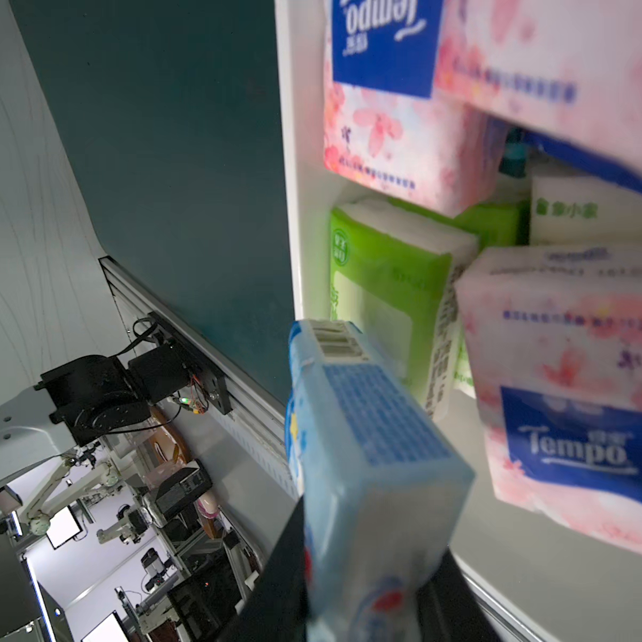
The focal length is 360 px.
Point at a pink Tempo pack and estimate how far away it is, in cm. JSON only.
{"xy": [596, 328], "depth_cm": 7.9}
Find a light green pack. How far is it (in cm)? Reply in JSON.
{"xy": [400, 257], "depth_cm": 11.2}
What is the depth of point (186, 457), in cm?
74.1
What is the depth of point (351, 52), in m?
0.096
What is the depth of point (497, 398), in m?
0.100
